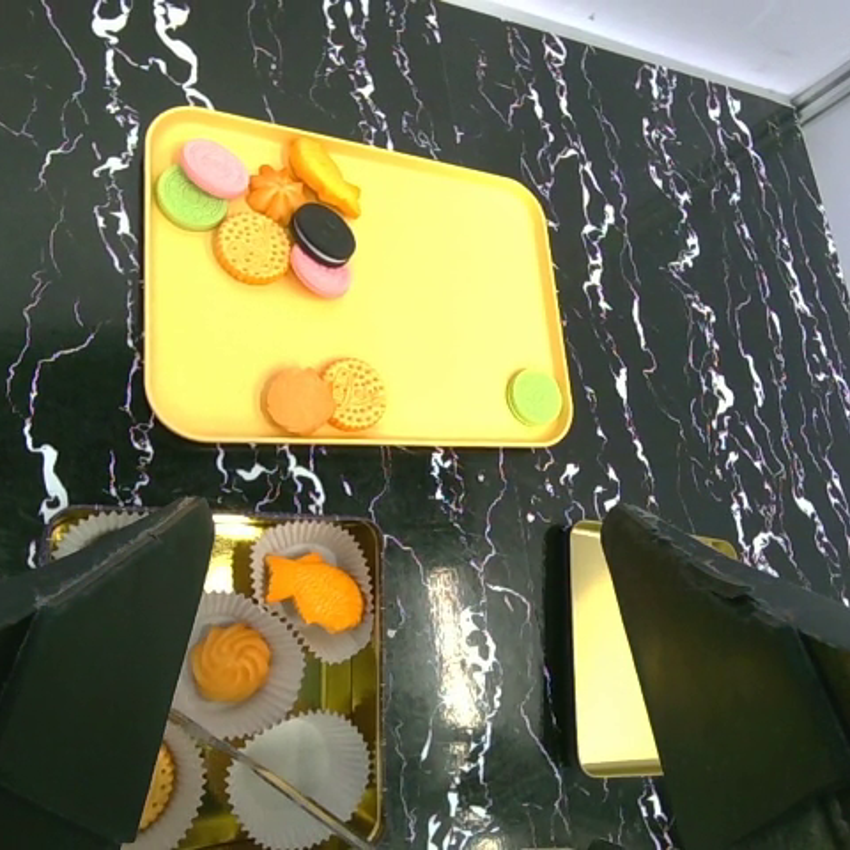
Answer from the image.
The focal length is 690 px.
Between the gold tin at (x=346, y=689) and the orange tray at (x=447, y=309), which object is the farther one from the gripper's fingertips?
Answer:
The orange tray.
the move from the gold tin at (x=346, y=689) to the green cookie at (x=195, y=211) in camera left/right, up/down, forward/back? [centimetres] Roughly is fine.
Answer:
10 centimeters left, 28 centimeters up, 4 centimeters forward.
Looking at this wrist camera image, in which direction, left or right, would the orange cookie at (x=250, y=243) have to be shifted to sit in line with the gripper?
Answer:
Right.
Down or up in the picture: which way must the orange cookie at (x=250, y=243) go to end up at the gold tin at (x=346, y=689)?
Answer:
Down.
